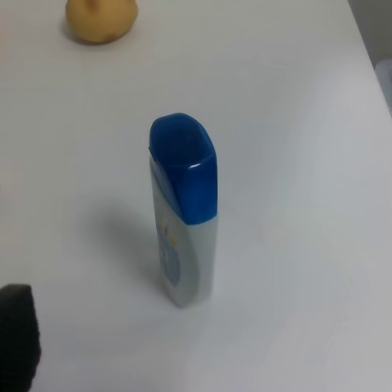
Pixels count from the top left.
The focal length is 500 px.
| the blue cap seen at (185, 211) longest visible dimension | 64 mm |
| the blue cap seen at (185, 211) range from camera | 280 mm |
